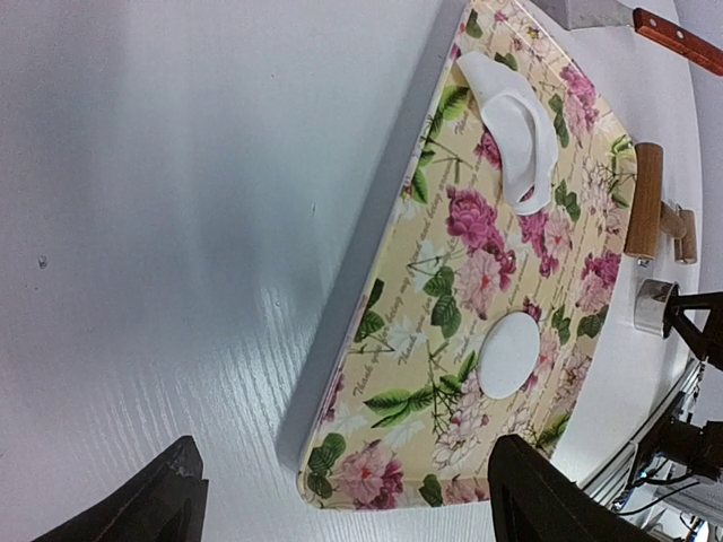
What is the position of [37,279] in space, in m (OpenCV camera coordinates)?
(-0.115, 0.006, 0.108)

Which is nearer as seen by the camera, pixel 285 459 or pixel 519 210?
pixel 285 459

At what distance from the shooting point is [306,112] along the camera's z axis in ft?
0.485

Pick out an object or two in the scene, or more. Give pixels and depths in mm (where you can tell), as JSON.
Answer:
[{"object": "red handle", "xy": [678, 38]}, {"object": "floral board", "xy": [452, 282], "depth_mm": 188}]

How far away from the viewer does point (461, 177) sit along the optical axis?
0.602 ft

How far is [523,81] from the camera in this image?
0.588 feet

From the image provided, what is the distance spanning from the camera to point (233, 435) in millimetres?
149

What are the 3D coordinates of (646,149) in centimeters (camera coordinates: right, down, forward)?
(26.7, -10.4, 26.7)

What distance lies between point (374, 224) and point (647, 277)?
0.342m

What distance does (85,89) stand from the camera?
10.8cm

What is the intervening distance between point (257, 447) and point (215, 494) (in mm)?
32

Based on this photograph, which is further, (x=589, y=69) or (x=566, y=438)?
(x=566, y=438)

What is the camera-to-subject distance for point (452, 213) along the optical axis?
0.183 meters

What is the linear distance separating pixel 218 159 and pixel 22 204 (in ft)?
0.258

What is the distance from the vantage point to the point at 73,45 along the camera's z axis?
0.335ft

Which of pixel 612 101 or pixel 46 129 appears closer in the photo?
pixel 46 129

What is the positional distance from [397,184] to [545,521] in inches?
5.63

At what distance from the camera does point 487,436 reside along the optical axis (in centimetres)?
22.1
